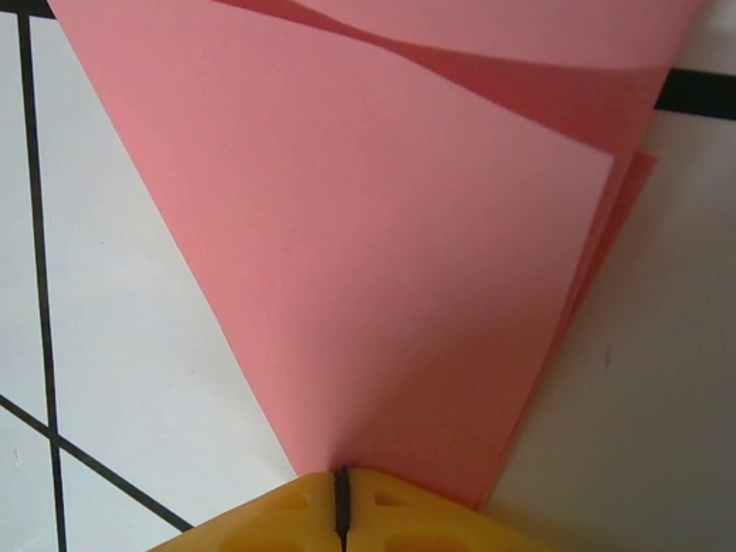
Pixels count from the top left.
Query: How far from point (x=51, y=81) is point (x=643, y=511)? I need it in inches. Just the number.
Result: 4.7
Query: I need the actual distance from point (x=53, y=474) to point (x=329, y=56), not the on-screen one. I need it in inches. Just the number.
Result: 5.3
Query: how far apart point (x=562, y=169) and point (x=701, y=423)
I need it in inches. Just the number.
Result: 1.3
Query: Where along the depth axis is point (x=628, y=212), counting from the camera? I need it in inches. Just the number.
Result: 2.5
